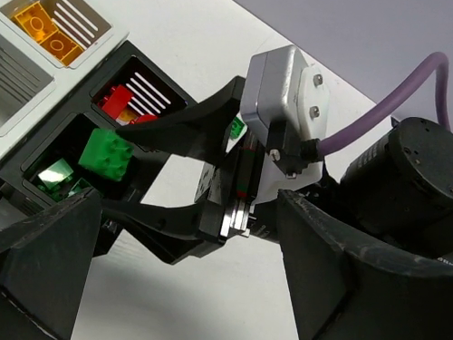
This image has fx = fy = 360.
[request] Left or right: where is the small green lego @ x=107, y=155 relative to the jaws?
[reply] left
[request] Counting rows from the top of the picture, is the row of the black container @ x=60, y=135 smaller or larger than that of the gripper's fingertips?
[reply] Smaller.
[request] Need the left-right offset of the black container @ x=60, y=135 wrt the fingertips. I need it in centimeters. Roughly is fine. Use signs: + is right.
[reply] -12
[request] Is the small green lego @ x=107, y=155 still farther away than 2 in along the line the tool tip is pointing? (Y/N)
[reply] Y.
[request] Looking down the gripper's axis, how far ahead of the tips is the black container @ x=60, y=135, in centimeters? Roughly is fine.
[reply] 13
